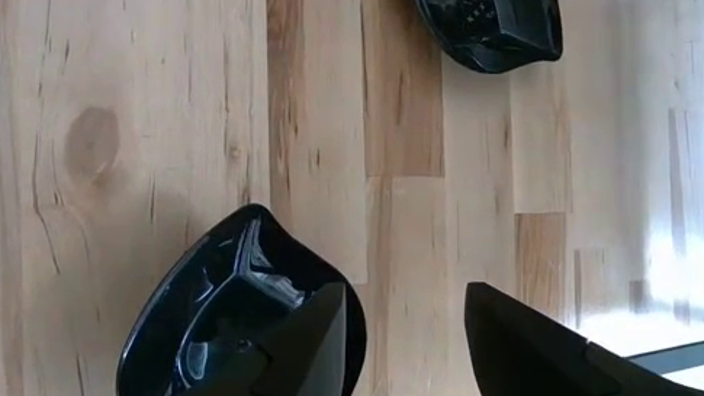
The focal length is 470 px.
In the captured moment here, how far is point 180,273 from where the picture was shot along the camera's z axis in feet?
0.532

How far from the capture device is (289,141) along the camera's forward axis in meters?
0.206

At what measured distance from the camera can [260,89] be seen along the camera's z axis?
0.202 m

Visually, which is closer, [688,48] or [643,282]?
[643,282]

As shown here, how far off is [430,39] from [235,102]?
0.337ft

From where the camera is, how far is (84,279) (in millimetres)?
173

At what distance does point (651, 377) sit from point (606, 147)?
0.255m

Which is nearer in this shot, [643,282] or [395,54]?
[395,54]

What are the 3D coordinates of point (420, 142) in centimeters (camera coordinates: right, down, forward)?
(3.3, -2.7, 23.1)

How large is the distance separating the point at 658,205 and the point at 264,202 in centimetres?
25.4

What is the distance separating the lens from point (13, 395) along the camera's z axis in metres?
0.162

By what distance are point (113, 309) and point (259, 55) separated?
0.116 m

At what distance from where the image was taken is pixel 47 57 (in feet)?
0.567

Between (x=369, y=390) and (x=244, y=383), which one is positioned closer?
(x=244, y=383)

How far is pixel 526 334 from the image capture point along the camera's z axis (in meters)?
0.076

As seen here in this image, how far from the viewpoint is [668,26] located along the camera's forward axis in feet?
1.018

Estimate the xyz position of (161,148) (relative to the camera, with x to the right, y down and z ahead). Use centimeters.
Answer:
(-7.3, -1.9, 18.6)

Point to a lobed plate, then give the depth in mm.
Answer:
(219, 319), 182 mm
